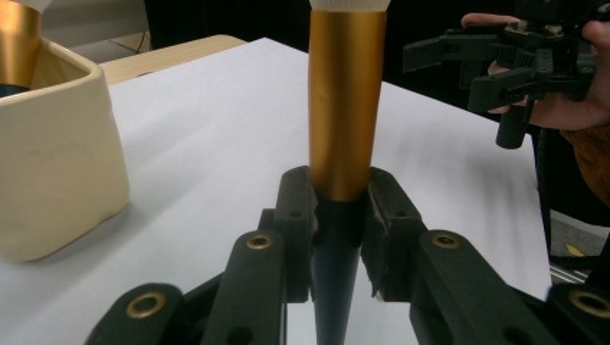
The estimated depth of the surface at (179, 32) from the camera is 1296 mm.
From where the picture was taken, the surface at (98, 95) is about 174 mm away.
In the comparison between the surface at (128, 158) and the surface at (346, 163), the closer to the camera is the surface at (346, 163).
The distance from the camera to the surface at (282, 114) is 395 mm.
